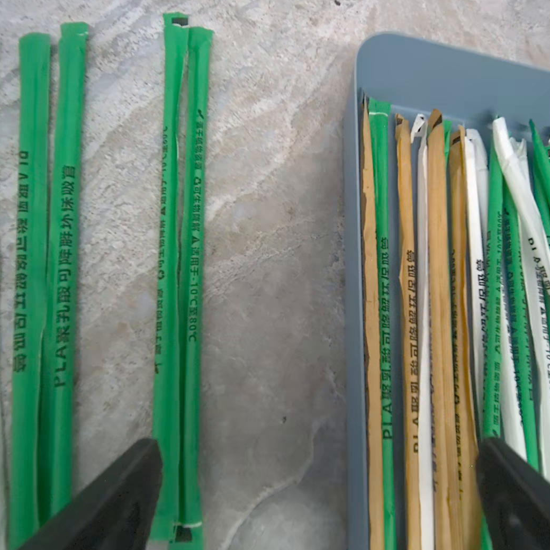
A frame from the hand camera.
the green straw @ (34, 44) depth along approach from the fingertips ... 14.1 centimeters
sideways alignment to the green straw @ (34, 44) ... 14.4 centimeters left
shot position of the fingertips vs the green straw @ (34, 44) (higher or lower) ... lower
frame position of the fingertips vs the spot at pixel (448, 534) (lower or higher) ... higher
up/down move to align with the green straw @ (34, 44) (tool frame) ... 9.3 centimeters up
